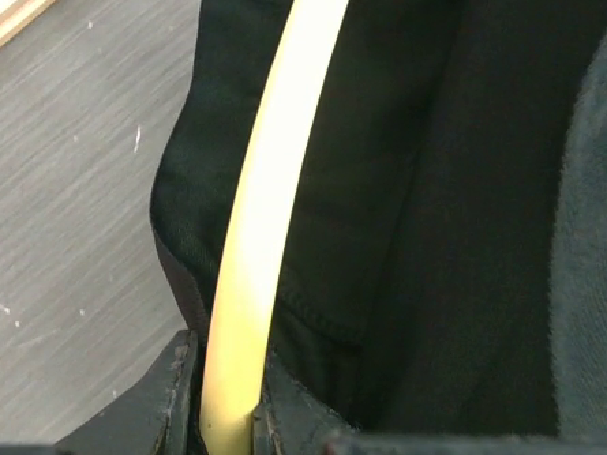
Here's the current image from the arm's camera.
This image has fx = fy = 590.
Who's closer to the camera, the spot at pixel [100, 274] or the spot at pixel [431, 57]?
The spot at pixel [431, 57] is closer to the camera.
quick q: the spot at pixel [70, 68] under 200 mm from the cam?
No
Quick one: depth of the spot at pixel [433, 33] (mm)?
Depth: 193 mm.
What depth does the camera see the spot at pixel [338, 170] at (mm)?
The camera is 193 mm from the spot at pixel [338, 170].
